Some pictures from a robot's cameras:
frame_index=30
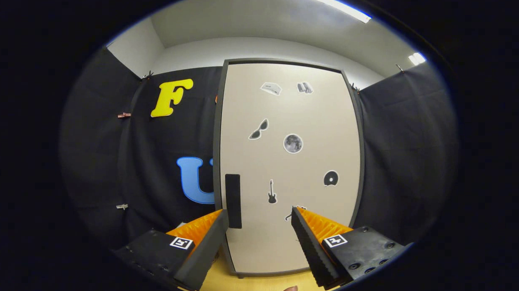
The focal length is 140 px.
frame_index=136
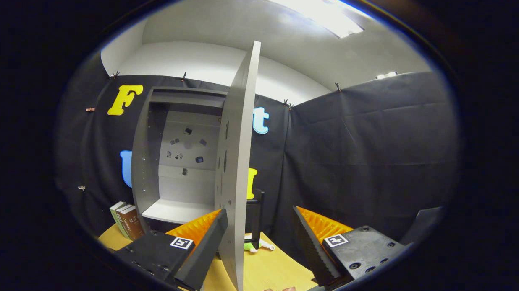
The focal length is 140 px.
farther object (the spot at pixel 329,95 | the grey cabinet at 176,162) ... The spot at pixel 329,95.
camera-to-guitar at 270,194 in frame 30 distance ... 28 cm.
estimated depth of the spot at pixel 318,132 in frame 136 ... 93 cm.
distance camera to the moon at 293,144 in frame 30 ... 30 cm.
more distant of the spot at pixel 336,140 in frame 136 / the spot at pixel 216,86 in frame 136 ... The spot at pixel 216,86 in frame 136.
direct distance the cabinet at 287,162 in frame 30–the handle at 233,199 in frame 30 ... 15 cm.
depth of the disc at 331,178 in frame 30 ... 29 cm.
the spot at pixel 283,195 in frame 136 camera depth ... 109 cm.
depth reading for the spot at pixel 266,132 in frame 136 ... 115 cm.
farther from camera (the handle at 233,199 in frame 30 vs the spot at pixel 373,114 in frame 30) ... The spot at pixel 373,114 in frame 30.
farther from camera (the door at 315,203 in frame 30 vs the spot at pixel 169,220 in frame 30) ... The spot at pixel 169,220 in frame 30.
